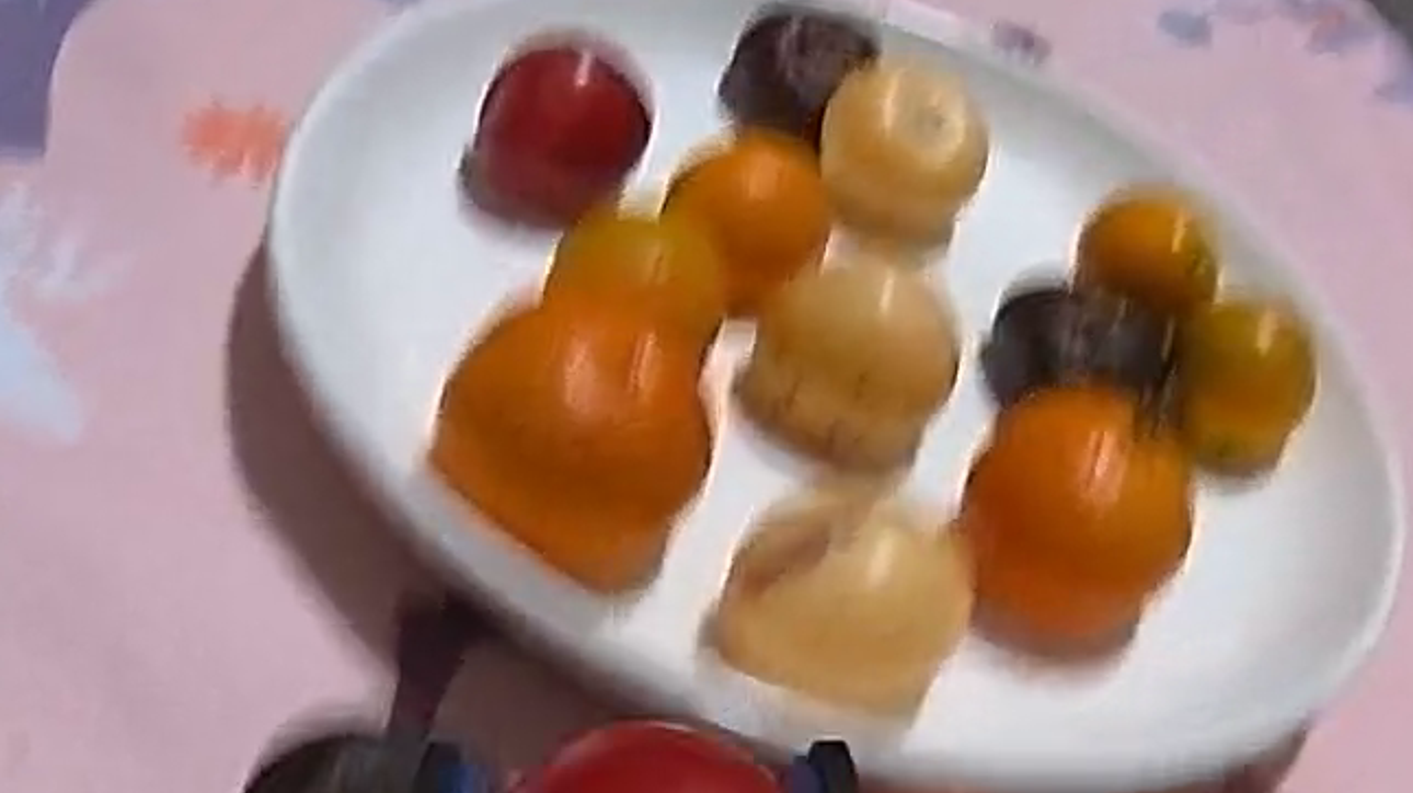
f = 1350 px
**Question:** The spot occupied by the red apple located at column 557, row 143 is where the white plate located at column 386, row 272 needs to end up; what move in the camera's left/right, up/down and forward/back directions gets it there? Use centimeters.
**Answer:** 3.4 right, 3.1 up and 1.6 forward

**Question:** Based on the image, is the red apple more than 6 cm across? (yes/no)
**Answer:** No

